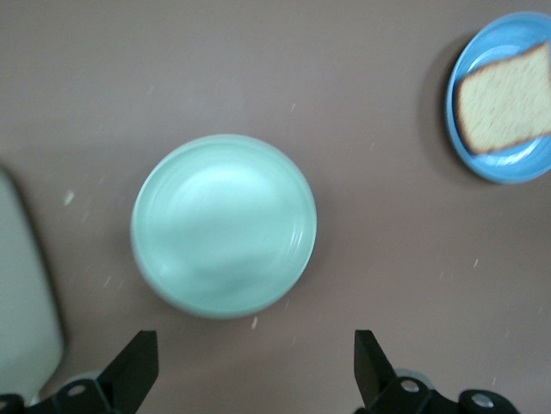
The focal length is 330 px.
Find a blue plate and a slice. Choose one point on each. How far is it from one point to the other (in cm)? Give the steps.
Blue plate: pixel (513, 34), depth ≈ 41.6 cm
Slice: pixel (502, 98), depth ≈ 40.9 cm
Difference in the image plane ≈ 8.5 cm
Depth difference = 41.6 - 40.9 = 0.7 cm
Total distance = sqrt(difference in the image plane^2 + depth difference^2) = sqrt(8.5^2 + 0.7^2) = 8.5 cm
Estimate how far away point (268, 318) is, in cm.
41.8
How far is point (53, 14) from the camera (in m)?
0.333
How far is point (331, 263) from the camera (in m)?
0.424
